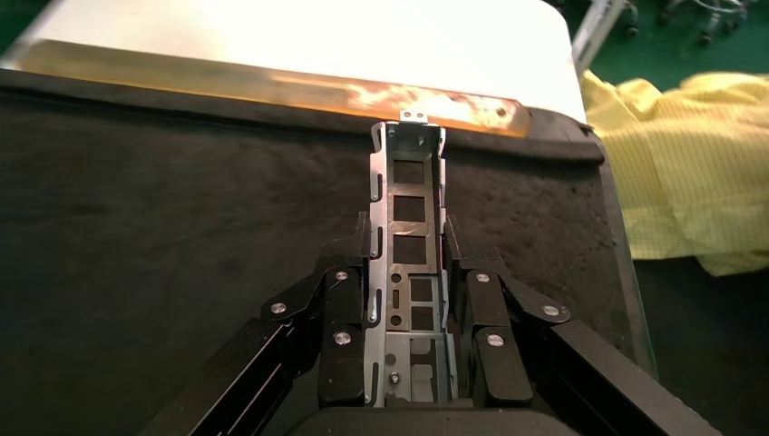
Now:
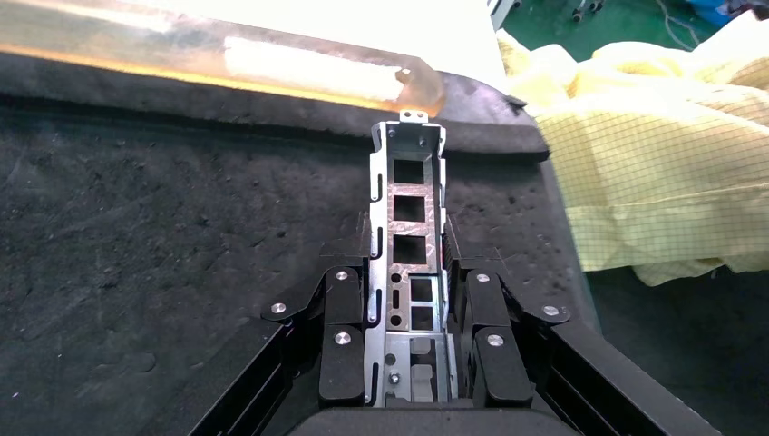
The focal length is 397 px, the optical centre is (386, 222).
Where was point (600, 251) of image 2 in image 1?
[663, 243]
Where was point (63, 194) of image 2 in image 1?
[325, 174]
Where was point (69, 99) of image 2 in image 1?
[324, 128]
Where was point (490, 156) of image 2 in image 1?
[559, 162]
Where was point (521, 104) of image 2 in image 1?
[591, 129]
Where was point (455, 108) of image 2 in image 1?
[538, 132]
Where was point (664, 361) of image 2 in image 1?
[724, 338]
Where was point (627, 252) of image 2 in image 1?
[687, 244]
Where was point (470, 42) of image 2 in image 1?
[555, 85]
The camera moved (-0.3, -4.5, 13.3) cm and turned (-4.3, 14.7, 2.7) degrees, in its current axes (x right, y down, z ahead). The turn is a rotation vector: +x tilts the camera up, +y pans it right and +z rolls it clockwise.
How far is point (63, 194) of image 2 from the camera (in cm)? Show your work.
Match in image 1: (325, 174)
Lens distortion: small
Corrected for the turn = (325, 174) rotated by (4.3, -14.7, -2.7) degrees = (209, 144)
Disparity in x = 209 - 63 = 146 px
Pixels from centre = 209 - 386 = -177 px
Depth = (focal length * move right - pixels from centre * move ahead) / disparity = (397 * (-0.3) - (-177) * 13.3) / 146 = (-119.1 - (-2354.1)) / 146 = 2235 / 146 = 15.3 cm
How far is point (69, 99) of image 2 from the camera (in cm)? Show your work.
Match in image 1: (324, 128)
Lens distortion: small
Corrected for the turn = (324, 128) rotated by (4.3, -14.7, -2.7) degrees = (204, 93)
Disparity in x = 204 - 69 = 135 px
Pixels from centre = 204 - 386 = -182 px
Depth = (focal length * move right - pixels from centre * move ahead) / disparity = (397 * (-0.3) - (-182) * 13.3) / 135 = (-119.1 - (-2420.6)) / 135 = 2301.5 / 135 = 17.0 cm
